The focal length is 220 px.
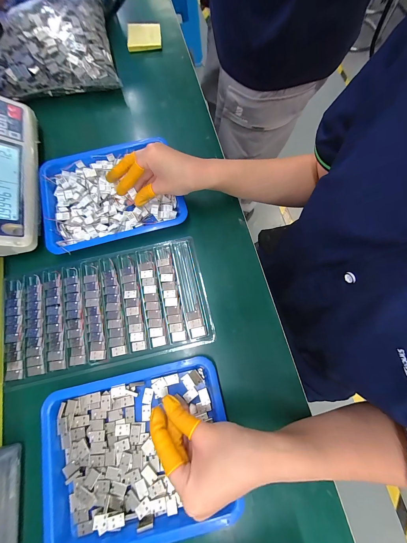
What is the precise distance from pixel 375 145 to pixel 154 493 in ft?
1.386

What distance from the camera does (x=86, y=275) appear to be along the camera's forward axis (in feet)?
1.120

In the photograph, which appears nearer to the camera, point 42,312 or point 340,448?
point 340,448

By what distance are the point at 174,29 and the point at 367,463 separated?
2.656 feet

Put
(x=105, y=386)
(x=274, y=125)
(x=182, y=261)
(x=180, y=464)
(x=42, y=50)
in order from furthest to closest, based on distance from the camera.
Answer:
(x=274, y=125) → (x=42, y=50) → (x=182, y=261) → (x=105, y=386) → (x=180, y=464)

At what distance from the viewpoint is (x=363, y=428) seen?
0.251 metres

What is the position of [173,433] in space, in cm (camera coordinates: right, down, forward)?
(-3.2, 16.9, 23.5)

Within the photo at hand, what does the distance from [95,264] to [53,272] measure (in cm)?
6.5

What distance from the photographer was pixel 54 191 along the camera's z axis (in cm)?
37.4

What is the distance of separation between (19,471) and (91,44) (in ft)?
2.199

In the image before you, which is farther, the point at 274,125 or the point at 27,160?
the point at 274,125

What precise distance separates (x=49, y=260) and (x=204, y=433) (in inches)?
12.81

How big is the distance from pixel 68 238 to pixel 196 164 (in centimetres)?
22.2

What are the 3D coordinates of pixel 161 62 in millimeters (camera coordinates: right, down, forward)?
(-90, -453, 488)

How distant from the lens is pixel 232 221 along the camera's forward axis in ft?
1.236

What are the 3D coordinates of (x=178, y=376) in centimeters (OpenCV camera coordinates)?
(-3.4, 14.1, 30.1)

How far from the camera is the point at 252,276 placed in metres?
0.346

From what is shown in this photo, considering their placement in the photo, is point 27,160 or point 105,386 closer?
point 105,386

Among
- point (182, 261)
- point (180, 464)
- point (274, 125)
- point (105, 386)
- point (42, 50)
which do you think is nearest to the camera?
point (180, 464)

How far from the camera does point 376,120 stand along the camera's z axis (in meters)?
0.197

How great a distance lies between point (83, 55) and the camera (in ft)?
1.321

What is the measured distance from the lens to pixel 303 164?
34.6 cm

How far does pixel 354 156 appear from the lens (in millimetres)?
216
